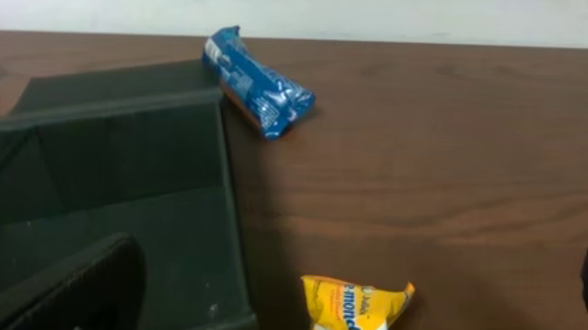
How far forward, along the gripper's axis, is the blue snack packet from the tips of the jaws?
[a] 312 millimetres
[b] 220 millimetres
[a] 312 millimetres
Left or right: where is the blue snack packet relative to the jaws?
[a] right
[b] left
[b] left
